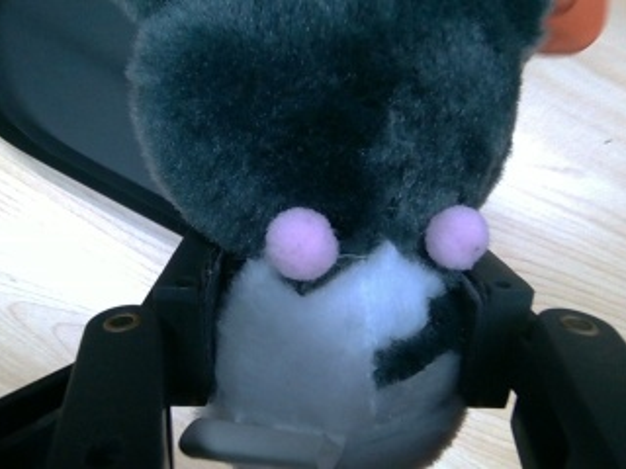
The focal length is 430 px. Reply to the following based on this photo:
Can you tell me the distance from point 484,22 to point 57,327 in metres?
0.273

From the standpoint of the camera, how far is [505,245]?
258mm

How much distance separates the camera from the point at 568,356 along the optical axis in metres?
0.064

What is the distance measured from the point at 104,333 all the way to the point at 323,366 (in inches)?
1.43

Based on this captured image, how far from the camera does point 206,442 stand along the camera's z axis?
0.231ft

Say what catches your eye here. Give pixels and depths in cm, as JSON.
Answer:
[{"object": "plush toy", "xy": [335, 137], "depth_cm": 6.9}]

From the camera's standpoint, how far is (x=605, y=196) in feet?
0.852

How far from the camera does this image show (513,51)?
0.234ft

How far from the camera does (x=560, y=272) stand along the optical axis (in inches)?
10.27

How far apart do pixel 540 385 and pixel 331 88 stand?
5.6 cm

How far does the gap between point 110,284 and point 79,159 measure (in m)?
0.077

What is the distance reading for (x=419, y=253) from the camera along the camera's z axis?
3.08 inches

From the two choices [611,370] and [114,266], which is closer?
[611,370]

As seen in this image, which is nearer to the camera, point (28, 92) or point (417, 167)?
point (417, 167)

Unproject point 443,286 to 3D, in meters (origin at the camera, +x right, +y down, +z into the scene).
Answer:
(0.024, 0.010, 0.080)

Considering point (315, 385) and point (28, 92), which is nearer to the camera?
point (315, 385)

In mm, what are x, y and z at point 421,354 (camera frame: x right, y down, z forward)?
(19, 21, 76)

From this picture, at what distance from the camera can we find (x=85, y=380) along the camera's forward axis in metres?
0.056
